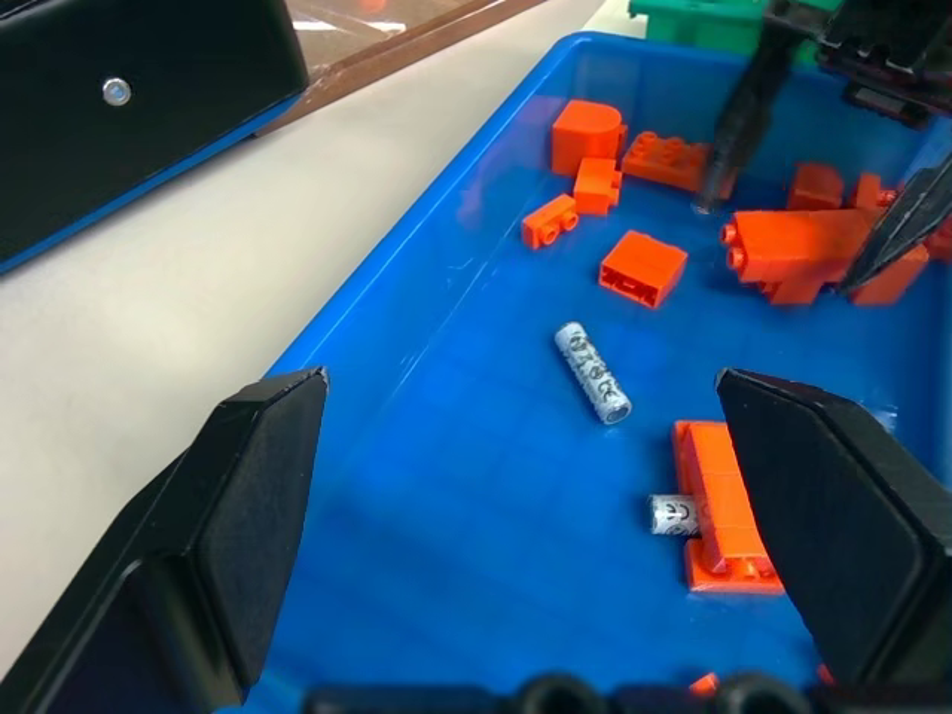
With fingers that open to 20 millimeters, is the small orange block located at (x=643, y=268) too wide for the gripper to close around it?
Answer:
Yes.
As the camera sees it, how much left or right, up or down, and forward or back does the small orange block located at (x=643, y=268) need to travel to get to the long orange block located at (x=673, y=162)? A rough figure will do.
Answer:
Right by 30 millimeters, up by 63 millimeters, forward by 49 millimeters.
